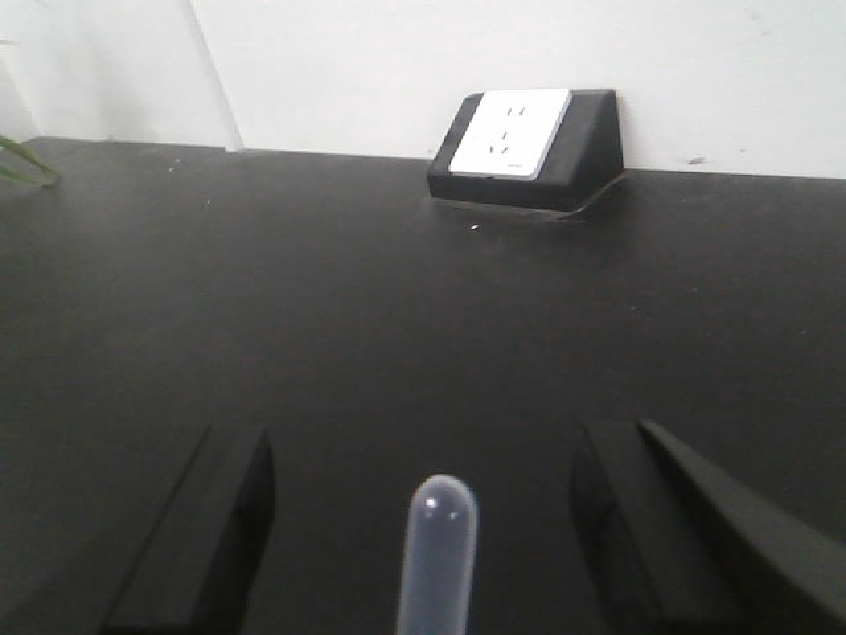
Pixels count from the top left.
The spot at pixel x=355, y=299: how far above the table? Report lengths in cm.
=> about 0.0 centimeters
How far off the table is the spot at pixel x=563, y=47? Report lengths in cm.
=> about 10.5 centimeters
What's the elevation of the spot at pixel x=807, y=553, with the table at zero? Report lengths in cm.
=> about 14.9 centimeters
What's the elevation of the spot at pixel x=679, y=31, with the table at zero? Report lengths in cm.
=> about 11.0 centimeters
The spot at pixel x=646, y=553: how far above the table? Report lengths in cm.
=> about 14.6 centimeters
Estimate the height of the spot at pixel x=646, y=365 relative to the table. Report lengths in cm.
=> about 0.0 centimeters
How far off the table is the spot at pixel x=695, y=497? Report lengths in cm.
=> about 14.5 centimeters
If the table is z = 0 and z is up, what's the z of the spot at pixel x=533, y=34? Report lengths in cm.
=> about 11.7 centimeters
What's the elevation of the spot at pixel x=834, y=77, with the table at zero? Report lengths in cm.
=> about 7.3 centimeters
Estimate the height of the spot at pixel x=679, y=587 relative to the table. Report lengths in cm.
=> about 14.7 centimeters
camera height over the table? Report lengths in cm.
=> about 21.9 centimeters
